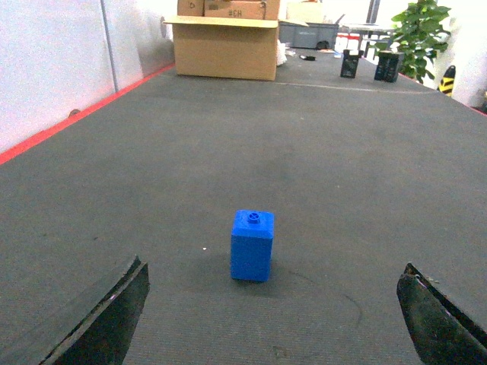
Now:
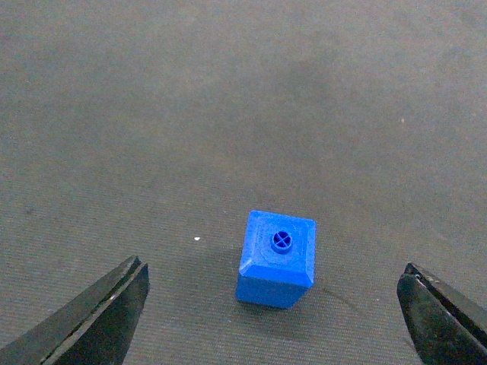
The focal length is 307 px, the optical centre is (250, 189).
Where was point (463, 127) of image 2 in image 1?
[379, 189]
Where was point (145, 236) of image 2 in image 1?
[171, 248]
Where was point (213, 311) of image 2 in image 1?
[216, 283]
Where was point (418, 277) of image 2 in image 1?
on the gripper
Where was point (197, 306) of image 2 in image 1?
[206, 281]
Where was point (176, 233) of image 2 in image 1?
[191, 246]
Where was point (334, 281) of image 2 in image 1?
[295, 266]
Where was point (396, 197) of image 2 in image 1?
[335, 224]
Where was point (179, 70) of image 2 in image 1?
[189, 167]
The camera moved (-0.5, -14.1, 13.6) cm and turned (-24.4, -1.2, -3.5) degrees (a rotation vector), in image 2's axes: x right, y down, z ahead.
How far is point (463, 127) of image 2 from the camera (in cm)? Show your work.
In image 1: (379, 189)
Lens distortion: small
Without the rotation = (379, 189) rotated by (24.4, 1.2, 3.5) degrees = (403, 59)
Parallax in y = 59 − 127 = -68 px
Pixels from centre = 59 − 189 = -130 px
Depth = (focal length × move down − pixels from centre × move ahead) ÷ parallax = (307 × (-14.1) − (-130) × 13.6) ÷ (-68) = (-4328.7 − (-1768)) ÷ (-68) = -2560.7 ÷ (-68) = 37.7 cm
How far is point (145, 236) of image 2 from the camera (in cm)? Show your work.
In image 1: (171, 248)
Lens distortion: small
Without the rotation = (171, 248) rotated by (24.4, 1.2, 3.5) degrees = (178, 110)
Parallax in y = 110 − 236 = -126 px
Pixels from centre = 110 − 189 = -79 px
Depth = (focal length × move down − pixels from centre × move ahead) ÷ parallax = (307 × (-14.1) − (-79) × 13.6) ÷ (-126) = (-4328.7 − (-1074.4)) ÷ (-126) = -3254.3 ÷ (-126) = 25.8 cm
